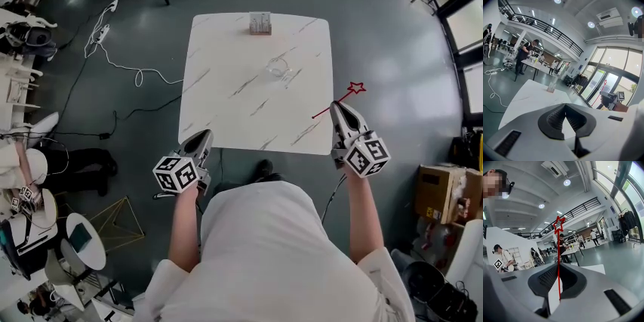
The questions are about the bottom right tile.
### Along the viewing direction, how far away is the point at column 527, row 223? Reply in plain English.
6.09 m.

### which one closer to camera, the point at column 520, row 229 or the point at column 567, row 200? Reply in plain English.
It looks like the point at column 567, row 200 is nearer.

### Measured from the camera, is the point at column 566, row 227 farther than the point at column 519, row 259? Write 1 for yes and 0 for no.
1

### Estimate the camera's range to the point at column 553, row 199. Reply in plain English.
Around 4.30 m.

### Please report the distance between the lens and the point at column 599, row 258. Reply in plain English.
Around 1.81 m.

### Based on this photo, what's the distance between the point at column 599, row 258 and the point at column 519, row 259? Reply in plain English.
I get 4.74 m.

